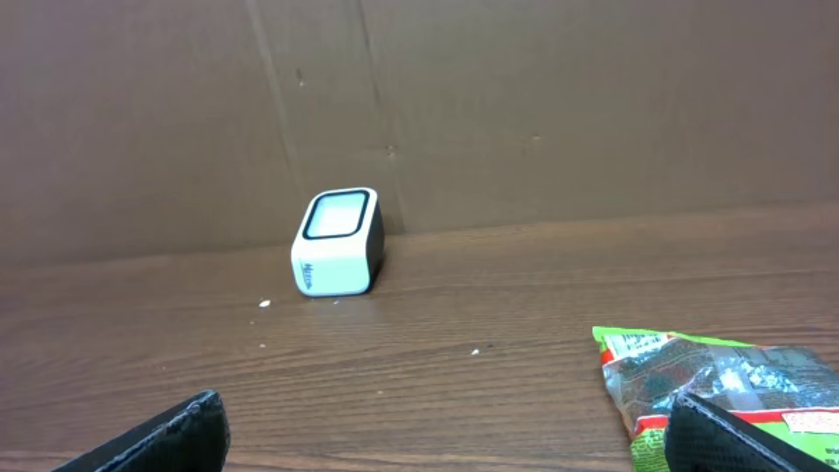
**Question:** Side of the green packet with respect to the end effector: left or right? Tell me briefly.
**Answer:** Right, that's it.

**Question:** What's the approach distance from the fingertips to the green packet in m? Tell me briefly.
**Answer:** The green packet: 0.129 m.

